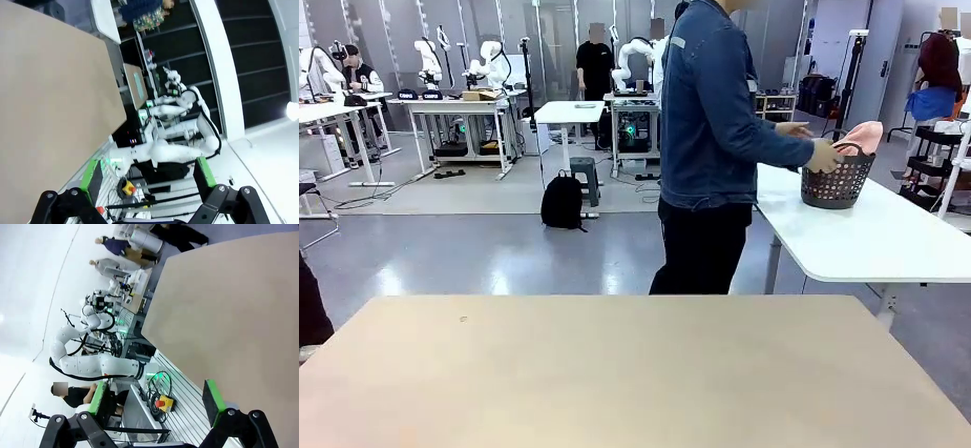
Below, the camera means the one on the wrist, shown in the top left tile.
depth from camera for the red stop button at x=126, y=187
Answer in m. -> I'd estimate 1.128 m.
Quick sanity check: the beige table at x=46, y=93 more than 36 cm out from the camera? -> yep
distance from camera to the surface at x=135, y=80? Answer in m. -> The surface at x=135, y=80 sits about 2.295 m away.
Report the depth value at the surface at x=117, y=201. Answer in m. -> 1.039 m or so.
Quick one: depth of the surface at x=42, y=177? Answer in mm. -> 369 mm, roughly.
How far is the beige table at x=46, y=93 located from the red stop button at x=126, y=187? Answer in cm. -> My estimate is 90.0 cm.
